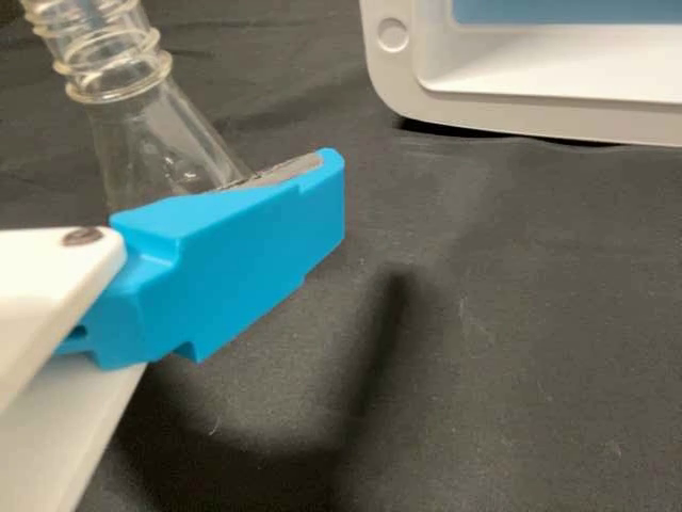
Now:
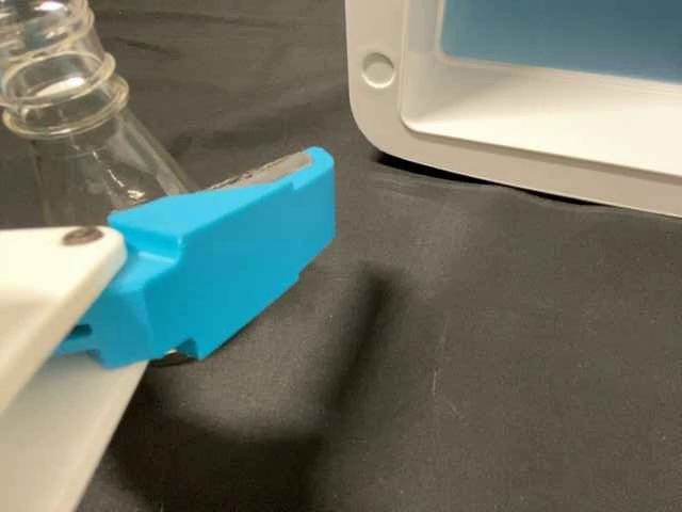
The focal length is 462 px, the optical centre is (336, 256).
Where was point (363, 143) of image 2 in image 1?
[385, 110]
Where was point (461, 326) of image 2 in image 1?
[487, 261]
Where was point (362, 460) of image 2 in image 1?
[398, 376]
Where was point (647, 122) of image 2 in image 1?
[661, 61]
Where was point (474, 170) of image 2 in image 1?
[493, 124]
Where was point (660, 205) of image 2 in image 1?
[679, 137]
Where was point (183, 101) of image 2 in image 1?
[217, 95]
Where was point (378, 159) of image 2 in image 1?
[399, 125]
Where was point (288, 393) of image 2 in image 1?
[326, 327]
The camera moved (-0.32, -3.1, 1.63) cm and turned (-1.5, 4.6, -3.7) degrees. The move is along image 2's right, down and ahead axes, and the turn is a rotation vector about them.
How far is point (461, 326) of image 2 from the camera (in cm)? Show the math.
Match in image 1: (487, 261)
Lens distortion: small
Corrected for the turn = (487, 261) rotated by (1.5, -4.6, 3.7) degrees = (447, 257)
Disparity in y = 257 - 326 = -69 px
Pixels from centre = 257 - 256 = 1 px
Depth = (focal length × move down - pixels from centre × move ahead) / disparity = (462 × (-3.1) - 1 × 1.63) / (-69) = (-1432.2 - 1.63) / (-69) = -1433.83 / (-69) = 20.8 cm
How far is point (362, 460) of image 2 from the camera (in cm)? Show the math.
Match in image 1: (398, 376)
Lens distortion: small
Corrected for the turn = (398, 376) rotated by (1.5, -4.6, 3.7) degrees = (353, 365)
Disparity in y = 365 - 460 = -95 px
Pixels from centre = 365 - 256 = 109 px
Depth = (focal length × move down - pixels from centre × move ahead) / disparity = (462 × (-3.1) - 109 × 1.63) / (-95) = (-1432.2 - 177.67) / (-95) = -1609.87 / (-95) = 16.9 cm
